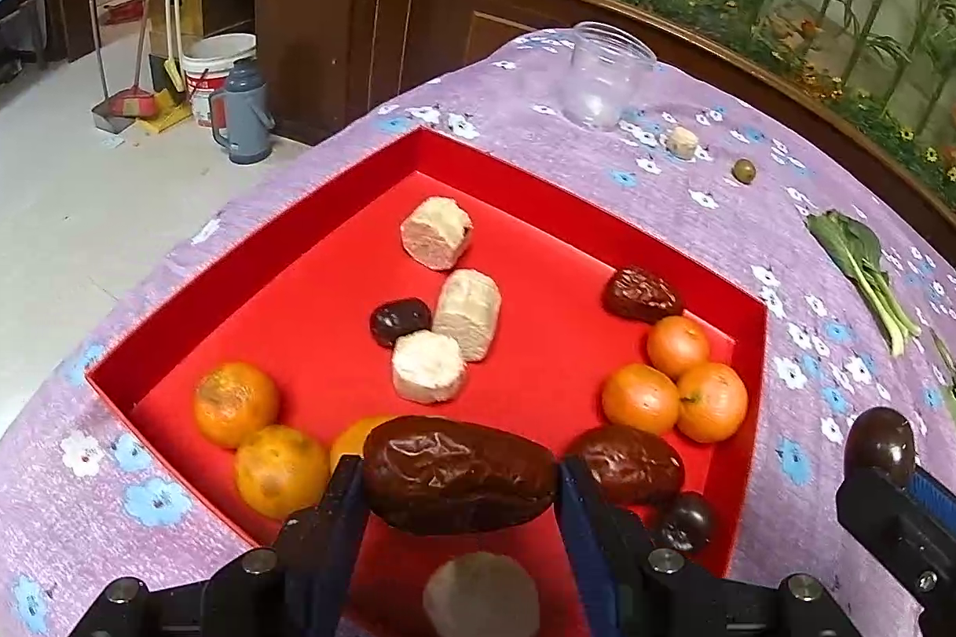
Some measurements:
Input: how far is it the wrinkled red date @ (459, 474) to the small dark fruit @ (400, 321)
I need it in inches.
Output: Roughly 4.3 inches
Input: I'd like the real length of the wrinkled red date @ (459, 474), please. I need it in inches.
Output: Roughly 1.8 inches
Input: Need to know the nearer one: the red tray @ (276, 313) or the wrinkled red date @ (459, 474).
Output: The wrinkled red date
